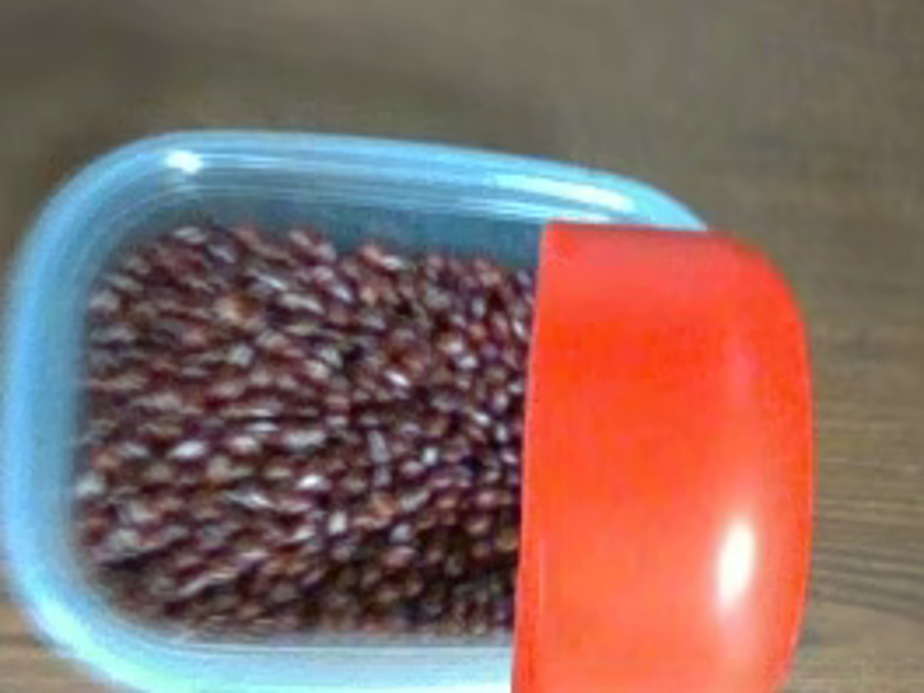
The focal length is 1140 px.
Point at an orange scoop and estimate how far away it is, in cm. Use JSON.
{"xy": [666, 404], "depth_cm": 10.6}
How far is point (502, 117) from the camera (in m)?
0.338
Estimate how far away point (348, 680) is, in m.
0.224
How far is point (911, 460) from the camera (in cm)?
35.5
